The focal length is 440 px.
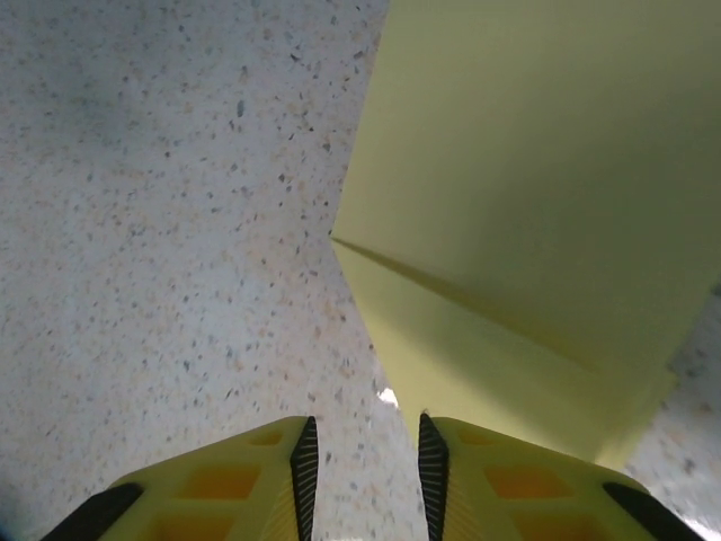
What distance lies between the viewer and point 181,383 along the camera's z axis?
0.187m

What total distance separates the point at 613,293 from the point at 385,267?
0.197 ft

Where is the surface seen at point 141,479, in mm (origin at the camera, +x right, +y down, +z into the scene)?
(-33, 31, 65)

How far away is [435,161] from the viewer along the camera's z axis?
0.120 m

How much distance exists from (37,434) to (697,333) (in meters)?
0.323

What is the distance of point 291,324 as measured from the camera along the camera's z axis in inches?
6.06

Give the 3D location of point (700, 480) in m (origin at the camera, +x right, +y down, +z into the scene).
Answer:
(0.079, 0.048, 0.102)

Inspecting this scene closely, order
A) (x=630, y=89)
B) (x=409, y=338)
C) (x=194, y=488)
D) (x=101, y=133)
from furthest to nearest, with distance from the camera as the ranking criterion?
1. (x=101, y=133)
2. (x=409, y=338)
3. (x=630, y=89)
4. (x=194, y=488)

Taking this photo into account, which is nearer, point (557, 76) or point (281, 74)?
point (557, 76)

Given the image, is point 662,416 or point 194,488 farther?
point 662,416

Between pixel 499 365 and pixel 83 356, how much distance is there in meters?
0.207

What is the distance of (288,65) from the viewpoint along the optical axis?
14.0 centimetres

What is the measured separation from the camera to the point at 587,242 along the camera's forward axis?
0.342ft

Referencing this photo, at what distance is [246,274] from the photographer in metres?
0.161

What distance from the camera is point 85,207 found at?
204mm

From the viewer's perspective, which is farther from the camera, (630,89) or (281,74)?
(281,74)

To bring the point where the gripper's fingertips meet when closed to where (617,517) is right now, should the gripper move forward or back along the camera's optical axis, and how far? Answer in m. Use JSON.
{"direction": "back", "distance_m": 0.037}

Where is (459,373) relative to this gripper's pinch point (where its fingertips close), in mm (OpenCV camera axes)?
(26, -7, 31)

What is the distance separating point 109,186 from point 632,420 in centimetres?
21.0

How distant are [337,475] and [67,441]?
0.181 meters

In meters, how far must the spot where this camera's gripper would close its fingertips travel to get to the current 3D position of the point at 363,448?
0.058

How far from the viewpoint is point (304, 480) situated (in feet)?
0.258

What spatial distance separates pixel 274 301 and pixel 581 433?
102 mm

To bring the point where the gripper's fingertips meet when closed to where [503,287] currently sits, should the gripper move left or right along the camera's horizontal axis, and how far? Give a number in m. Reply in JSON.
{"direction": "right", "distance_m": 0.035}

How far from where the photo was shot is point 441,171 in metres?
0.120

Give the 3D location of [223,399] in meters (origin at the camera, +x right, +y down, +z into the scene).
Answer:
(-0.055, 0.050, 0.176)

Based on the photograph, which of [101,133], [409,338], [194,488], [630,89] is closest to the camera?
[194,488]
